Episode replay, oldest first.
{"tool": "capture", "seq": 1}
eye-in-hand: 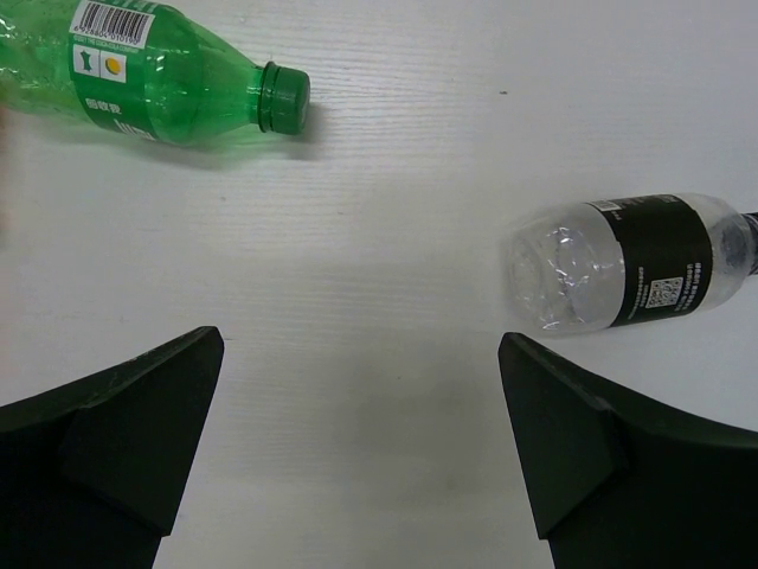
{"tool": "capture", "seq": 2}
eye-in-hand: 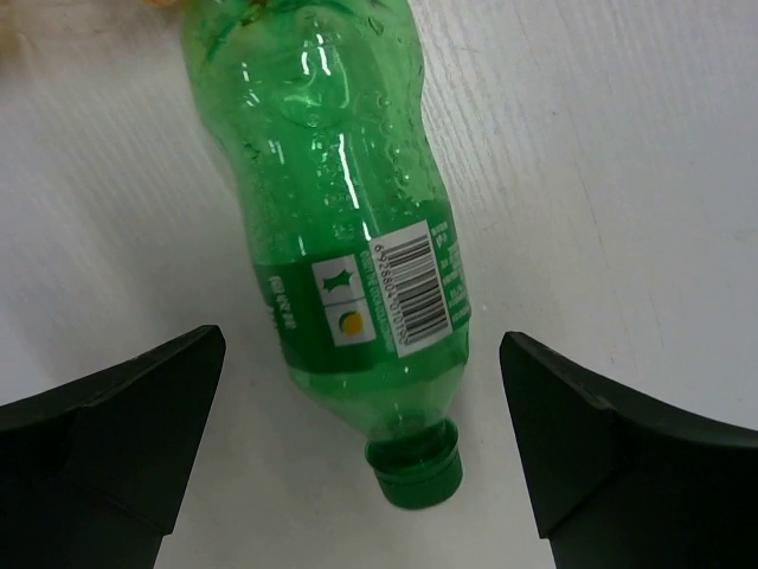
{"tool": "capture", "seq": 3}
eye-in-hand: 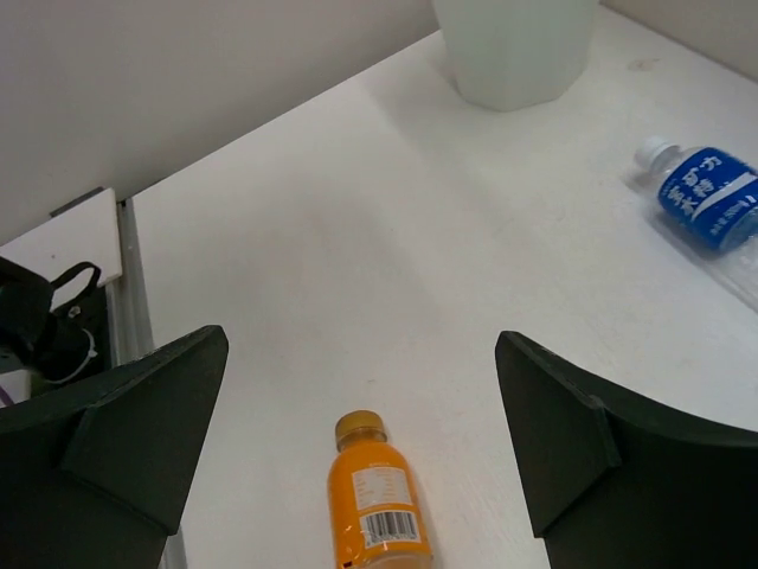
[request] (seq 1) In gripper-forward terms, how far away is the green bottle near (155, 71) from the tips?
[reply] 11.2cm
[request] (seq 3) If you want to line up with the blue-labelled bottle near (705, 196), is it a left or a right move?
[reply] right
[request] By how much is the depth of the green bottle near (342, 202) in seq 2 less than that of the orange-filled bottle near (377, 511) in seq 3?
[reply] 18.4cm
